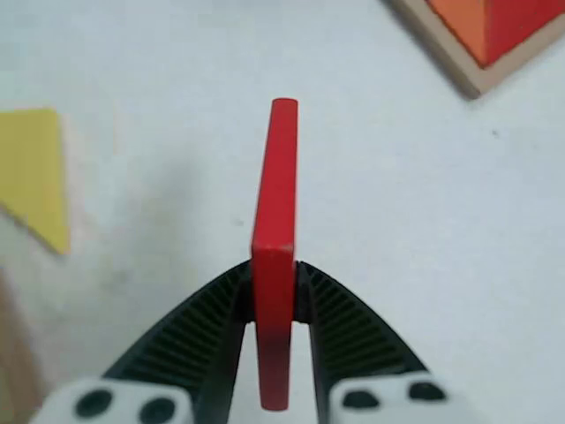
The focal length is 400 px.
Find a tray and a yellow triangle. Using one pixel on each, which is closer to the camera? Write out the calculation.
Tray: pixel (458, 76), depth ≈ 20.8 cm
Yellow triangle: pixel (36, 173), depth ≈ 18.1 cm
Comparison: 18.1 < 20.8
Closer to the camera: yellow triangle
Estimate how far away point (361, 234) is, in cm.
19.5
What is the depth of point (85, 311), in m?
0.180
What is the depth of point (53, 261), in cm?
18.2
